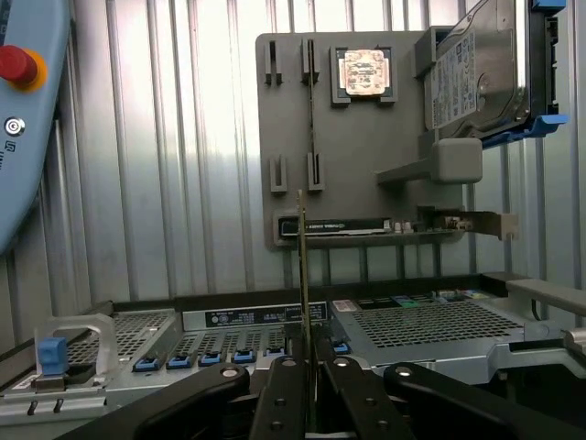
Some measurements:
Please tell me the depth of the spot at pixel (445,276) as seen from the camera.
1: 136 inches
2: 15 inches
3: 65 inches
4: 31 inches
2
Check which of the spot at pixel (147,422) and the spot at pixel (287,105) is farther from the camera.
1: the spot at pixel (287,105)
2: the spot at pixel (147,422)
1
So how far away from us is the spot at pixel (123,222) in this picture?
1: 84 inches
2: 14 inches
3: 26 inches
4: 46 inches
2
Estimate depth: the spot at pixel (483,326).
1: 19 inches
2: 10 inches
2
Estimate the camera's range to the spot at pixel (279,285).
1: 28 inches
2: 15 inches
2
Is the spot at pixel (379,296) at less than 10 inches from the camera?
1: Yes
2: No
2
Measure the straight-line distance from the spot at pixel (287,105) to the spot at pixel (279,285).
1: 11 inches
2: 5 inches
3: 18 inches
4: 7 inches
4
